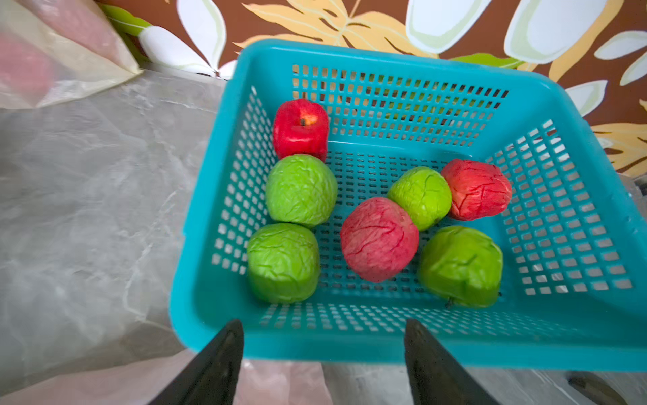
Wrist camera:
What left-right shift would put the TCP in line with the red fruit near [479, 186]?
a) 16.3 centimeters left
b) 16.3 centimeters right
b) 16.3 centimeters right
